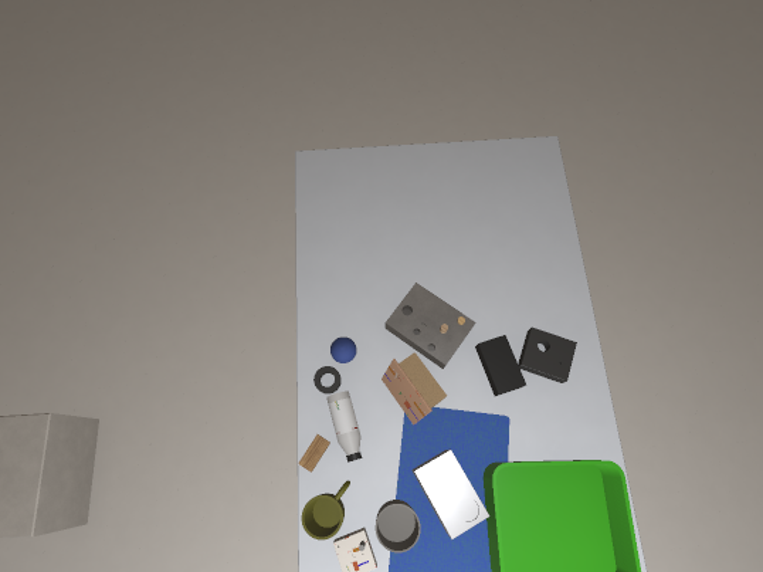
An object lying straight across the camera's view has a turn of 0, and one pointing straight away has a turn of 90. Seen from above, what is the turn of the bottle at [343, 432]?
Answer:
~74 degrees
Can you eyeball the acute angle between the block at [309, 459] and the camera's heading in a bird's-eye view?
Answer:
~32 degrees
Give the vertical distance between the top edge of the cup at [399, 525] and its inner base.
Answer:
~3.1 in
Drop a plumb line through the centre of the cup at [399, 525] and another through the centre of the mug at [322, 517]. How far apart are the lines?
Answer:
~5.4 in
